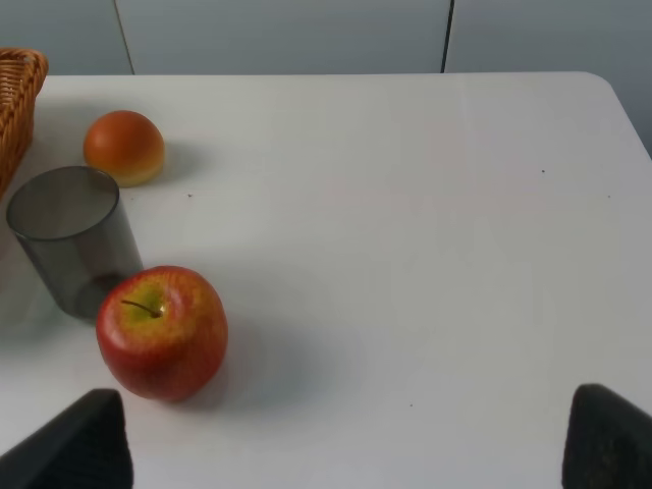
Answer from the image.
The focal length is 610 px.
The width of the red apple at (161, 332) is 7.3cm.
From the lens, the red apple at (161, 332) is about 35.9cm away.
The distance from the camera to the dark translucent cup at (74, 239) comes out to 37.5cm.
